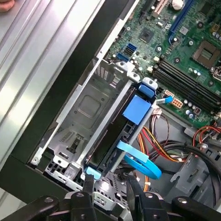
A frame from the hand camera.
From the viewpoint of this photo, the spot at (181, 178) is 30.5 centimetres away.
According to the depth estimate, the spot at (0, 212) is 35.1 centimetres from the camera.
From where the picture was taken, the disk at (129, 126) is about 20.4 centimetres away.
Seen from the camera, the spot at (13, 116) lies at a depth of 34.5 centimetres.
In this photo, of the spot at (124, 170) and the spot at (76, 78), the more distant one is the spot at (124, 170).
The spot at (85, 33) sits 17.4 centimetres from the camera.
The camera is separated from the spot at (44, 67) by 34.3 centimetres.
